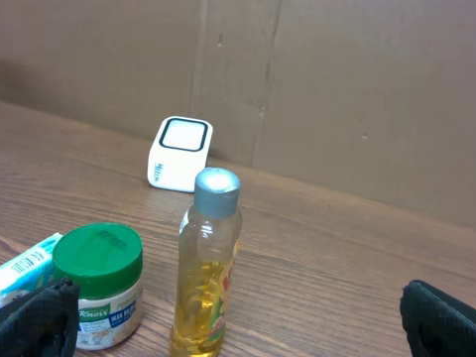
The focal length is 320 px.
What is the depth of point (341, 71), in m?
0.55
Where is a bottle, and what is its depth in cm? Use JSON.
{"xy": [212, 221], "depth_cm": 21.7}
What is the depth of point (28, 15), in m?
0.71
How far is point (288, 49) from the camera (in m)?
0.56
